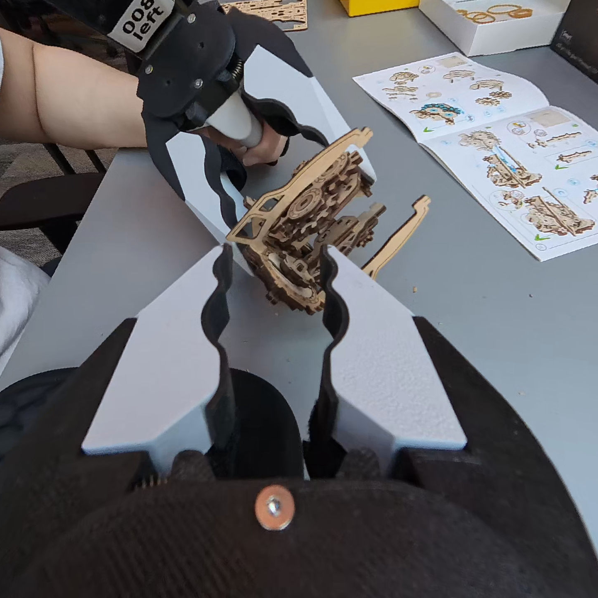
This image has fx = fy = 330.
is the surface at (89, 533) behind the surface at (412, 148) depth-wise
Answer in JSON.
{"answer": false}
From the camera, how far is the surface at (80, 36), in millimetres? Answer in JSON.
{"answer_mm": 2296}
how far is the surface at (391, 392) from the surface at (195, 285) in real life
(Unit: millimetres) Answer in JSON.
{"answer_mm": 65}
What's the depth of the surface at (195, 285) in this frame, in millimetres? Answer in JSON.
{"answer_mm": 104}
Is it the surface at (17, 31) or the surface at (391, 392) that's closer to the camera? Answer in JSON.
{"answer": "surface at (391, 392)"}
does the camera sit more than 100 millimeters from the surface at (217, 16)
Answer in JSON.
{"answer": true}
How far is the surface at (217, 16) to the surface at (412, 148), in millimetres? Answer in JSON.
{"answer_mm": 199}
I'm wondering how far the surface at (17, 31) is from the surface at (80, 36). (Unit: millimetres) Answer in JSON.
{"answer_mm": 411}
